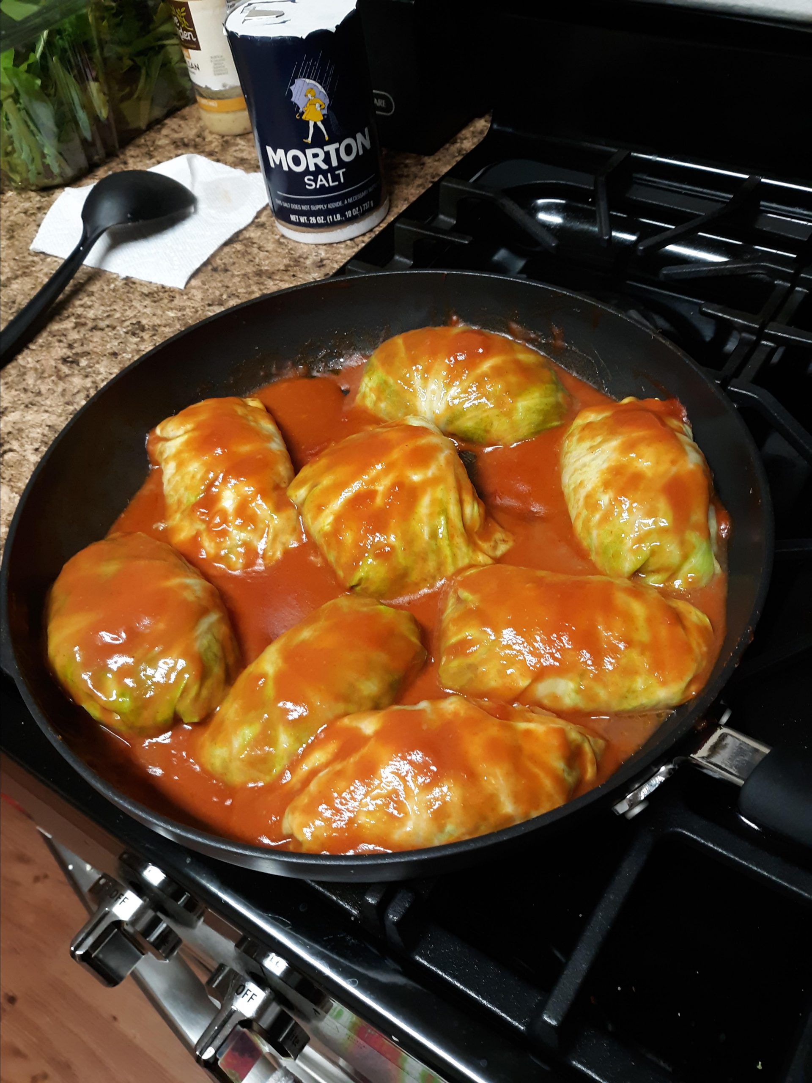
- is the stuffed cabbage roll @ (x=434, y=776) further away than 10 inches from cam
Write 1 for yes and 0 for no.
- 1
- Estimate the distance between the camera and point (x=410, y=572). [inches] Roughly is fine. Say it as you would aloud.
- Twenty inches.
- how far away is the stove control knob @ (x=247, y=1017) from the camera in this shot
[inches] Roughly is fine. Say it as you would aloud.
- Eighteen inches.
